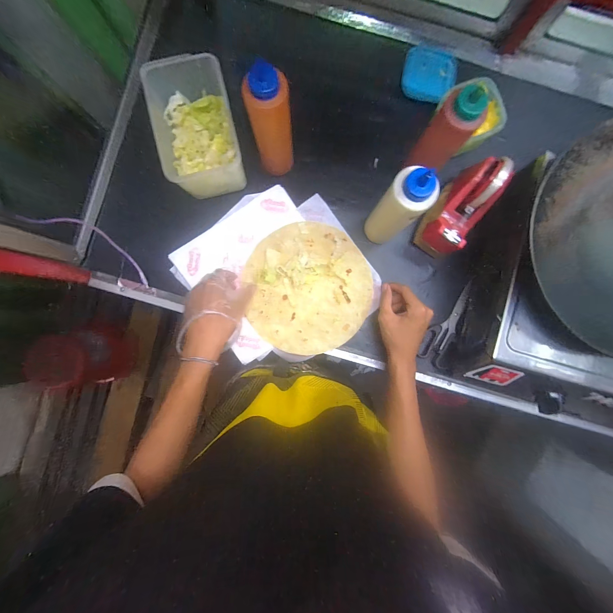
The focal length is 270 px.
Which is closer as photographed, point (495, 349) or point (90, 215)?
point (495, 349)

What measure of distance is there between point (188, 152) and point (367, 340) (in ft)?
1.636

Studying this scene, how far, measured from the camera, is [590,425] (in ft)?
1.728

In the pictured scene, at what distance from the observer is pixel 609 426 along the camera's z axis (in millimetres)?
510

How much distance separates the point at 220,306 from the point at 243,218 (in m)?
0.202

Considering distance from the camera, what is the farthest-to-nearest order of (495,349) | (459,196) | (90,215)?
(90,215) → (459,196) → (495,349)

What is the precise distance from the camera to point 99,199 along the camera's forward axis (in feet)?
1.698

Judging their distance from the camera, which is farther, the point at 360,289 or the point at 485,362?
the point at 360,289

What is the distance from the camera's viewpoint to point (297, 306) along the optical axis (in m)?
0.517

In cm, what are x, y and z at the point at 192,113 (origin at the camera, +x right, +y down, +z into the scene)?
(-21.8, -36.9, 50.9)

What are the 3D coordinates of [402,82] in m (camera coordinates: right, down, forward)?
(0.189, -0.441, 0.525)

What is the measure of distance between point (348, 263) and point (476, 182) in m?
0.244

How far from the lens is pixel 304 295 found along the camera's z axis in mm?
517

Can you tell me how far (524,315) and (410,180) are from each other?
27.4cm

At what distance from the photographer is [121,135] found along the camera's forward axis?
0.523 meters

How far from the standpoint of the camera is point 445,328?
0.518 meters

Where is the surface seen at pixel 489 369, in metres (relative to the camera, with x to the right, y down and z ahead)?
(0.295, 0.102, 0.430)

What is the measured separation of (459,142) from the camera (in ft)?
1.272

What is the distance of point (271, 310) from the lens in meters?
0.518

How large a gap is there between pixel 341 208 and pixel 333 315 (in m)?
0.214

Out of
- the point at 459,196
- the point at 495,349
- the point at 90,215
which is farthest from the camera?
the point at 90,215

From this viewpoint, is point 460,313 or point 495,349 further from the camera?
point 460,313

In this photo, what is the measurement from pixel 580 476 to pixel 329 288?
3.125 ft
